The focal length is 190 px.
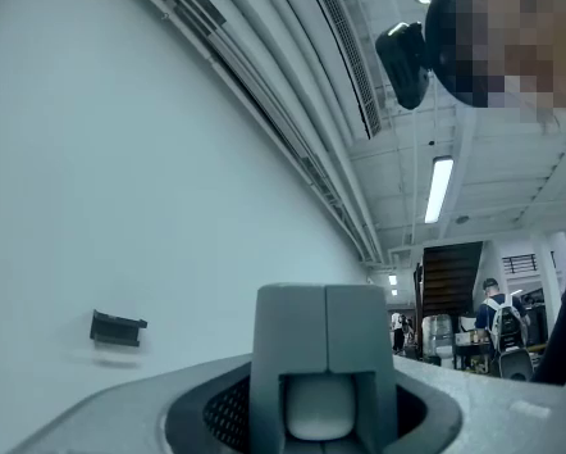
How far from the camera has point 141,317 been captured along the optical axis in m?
0.61

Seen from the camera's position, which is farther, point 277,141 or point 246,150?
point 277,141

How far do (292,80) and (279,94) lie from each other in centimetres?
13.3

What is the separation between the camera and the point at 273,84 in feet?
3.87

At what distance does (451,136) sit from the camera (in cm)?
146.1

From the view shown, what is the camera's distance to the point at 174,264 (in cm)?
78.8

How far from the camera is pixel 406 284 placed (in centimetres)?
412.6

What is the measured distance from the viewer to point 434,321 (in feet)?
9.49

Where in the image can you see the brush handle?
(320, 405)

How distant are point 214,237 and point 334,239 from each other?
1916 mm

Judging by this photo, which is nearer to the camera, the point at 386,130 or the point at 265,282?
the point at 265,282

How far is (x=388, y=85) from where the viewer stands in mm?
1278

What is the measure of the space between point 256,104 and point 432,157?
1848mm

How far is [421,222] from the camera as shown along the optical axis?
8.891 ft

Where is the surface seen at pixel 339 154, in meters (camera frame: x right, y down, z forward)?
(0.473, -0.635, 1.596)

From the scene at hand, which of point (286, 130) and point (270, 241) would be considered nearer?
point (270, 241)

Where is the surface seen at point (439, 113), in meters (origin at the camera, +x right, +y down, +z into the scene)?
(1.372, -1.112, 1.334)

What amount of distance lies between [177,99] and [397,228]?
3422 mm
